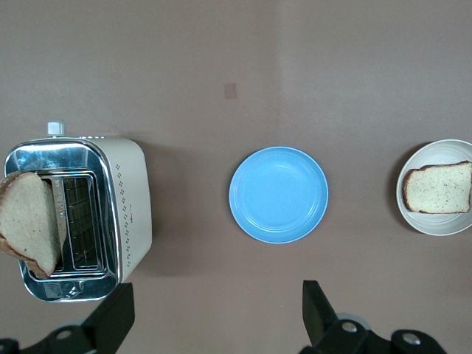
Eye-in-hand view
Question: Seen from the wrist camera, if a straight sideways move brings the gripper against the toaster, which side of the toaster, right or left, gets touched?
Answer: right

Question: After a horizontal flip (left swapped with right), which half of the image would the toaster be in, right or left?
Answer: right

